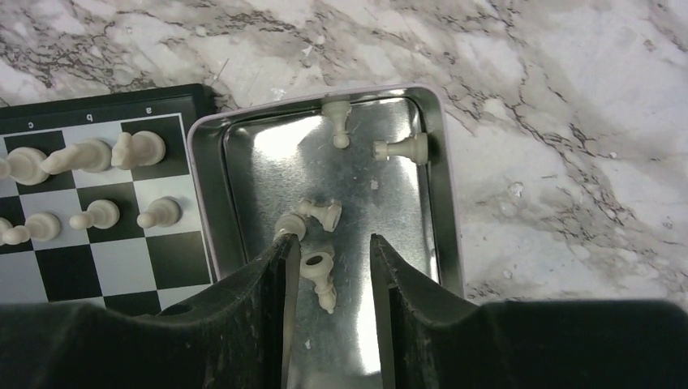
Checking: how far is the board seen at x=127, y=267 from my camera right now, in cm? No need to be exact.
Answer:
Approximately 20 centimeters.
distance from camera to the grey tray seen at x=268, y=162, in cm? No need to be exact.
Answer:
20 centimeters, roughly.
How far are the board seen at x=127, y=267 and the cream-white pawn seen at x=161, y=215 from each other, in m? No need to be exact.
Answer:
It comes to 0.04 meters.
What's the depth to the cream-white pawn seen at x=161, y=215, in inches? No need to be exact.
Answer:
It's 7 inches away.
